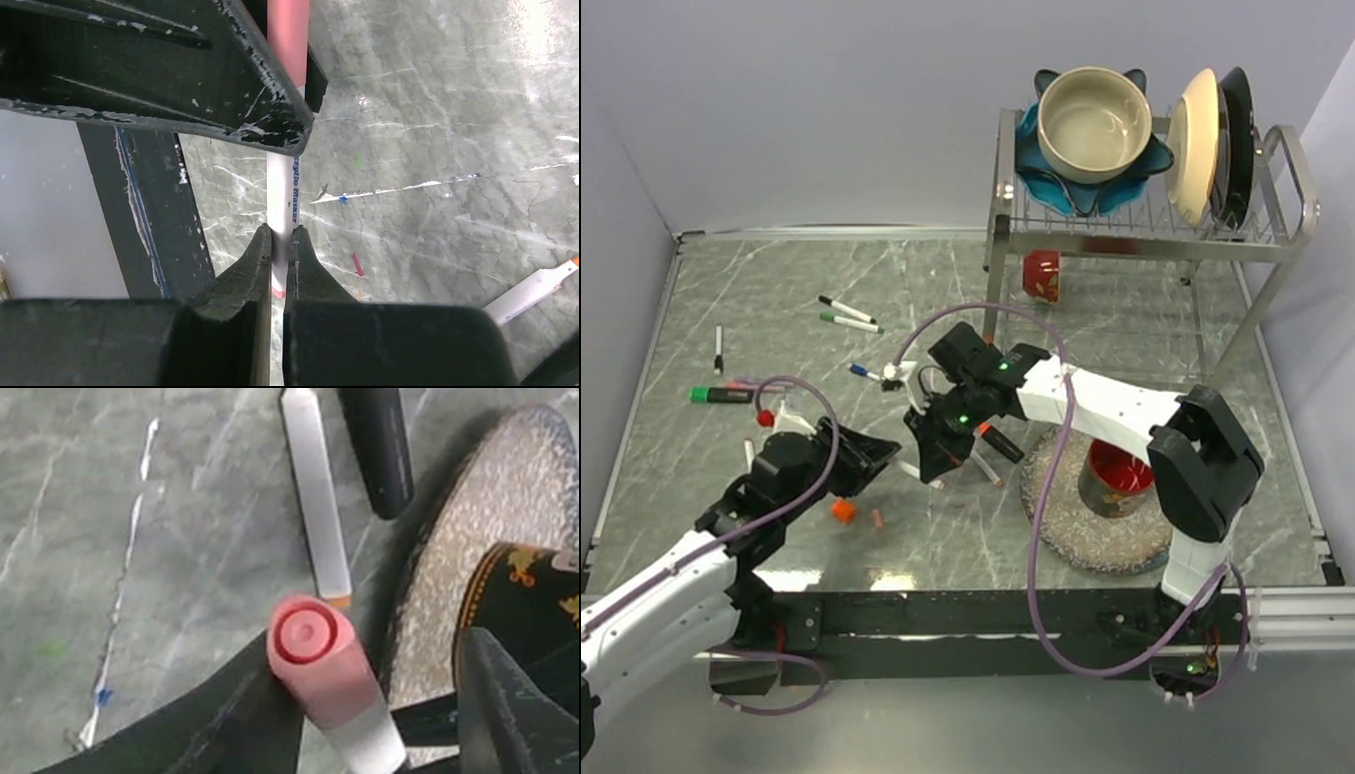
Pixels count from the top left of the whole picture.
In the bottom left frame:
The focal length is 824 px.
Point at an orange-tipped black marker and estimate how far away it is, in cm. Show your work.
Location: (374, 424)
Opposite edges: (343, 411), (398, 402)
Apparent span = √((398 - 343)² + (411 - 402)²) = 56 px
Real span ≈ 2.3 cm
Distance = focal length × real span / apparent span = 824 × 2.3 / 56 = 33.8 cm
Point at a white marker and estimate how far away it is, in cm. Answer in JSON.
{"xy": [313, 466], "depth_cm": 30.1}
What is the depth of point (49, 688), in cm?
22.4
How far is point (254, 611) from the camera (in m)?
0.300
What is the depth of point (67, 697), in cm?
23.0
